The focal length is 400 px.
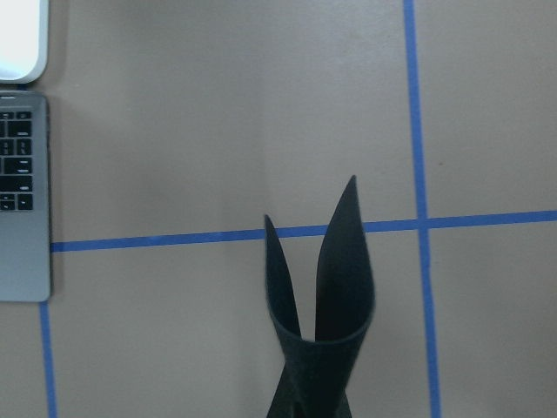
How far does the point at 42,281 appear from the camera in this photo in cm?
41.1

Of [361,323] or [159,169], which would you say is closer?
[361,323]

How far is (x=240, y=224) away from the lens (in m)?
0.40

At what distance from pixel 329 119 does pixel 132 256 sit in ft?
0.79

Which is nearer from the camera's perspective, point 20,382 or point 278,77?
point 278,77

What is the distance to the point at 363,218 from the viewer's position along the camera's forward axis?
391mm

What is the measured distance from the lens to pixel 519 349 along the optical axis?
385 mm

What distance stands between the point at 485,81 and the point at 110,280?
41.7cm

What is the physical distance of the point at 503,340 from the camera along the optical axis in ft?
1.26

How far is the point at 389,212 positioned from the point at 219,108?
0.20m

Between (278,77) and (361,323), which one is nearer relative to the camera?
(361,323)

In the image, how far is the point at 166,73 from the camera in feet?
1.32

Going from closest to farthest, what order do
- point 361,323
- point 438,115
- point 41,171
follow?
point 361,323
point 438,115
point 41,171

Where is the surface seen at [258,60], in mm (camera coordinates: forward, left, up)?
(394, 19, 144)

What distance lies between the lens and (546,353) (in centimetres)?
38.3

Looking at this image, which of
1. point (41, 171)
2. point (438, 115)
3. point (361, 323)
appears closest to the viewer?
point (361, 323)

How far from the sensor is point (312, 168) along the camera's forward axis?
39.4 cm

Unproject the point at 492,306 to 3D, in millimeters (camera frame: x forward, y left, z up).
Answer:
(385, -205, -95)

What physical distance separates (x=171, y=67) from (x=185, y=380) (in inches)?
12.43

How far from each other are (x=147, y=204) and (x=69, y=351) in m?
0.17

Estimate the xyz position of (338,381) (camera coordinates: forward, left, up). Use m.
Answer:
(0.089, -0.013, -0.039)

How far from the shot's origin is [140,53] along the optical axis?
1.320ft

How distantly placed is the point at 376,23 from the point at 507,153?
176 millimetres
